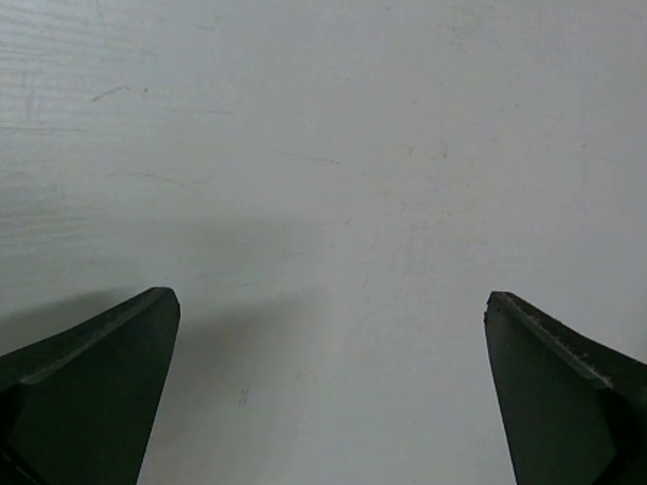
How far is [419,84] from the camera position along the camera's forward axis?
238mm

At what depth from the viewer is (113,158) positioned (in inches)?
6.41

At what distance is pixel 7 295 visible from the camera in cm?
15.3

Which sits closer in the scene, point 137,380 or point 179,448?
point 137,380

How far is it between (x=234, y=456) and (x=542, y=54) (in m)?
0.25

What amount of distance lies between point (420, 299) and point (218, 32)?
15.4cm

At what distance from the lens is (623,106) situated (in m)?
0.37

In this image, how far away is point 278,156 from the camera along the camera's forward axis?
0.20 meters

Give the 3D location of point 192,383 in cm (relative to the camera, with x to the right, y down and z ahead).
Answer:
(-4.5, 4.8, 19.7)

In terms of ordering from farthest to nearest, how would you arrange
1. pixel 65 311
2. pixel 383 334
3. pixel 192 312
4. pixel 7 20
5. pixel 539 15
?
pixel 539 15, pixel 383 334, pixel 192 312, pixel 65 311, pixel 7 20

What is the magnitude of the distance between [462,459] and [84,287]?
0.822 feet

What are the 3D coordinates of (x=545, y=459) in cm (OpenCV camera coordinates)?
(4.1, 4.0, 10.2)

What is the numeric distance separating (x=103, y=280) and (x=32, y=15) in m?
0.07

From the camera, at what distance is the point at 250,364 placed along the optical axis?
21.1cm

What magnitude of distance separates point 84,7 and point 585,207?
12.67 inches

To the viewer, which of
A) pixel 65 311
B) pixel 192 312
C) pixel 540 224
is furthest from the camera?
pixel 540 224

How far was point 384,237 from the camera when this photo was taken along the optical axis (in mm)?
245

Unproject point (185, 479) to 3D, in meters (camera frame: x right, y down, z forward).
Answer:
(-0.049, 0.084, 0.203)

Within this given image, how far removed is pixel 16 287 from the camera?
154 millimetres

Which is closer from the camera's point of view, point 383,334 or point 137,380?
point 137,380

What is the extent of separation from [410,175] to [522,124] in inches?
3.50

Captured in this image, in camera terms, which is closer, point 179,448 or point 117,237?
point 117,237

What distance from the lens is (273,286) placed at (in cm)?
21.1
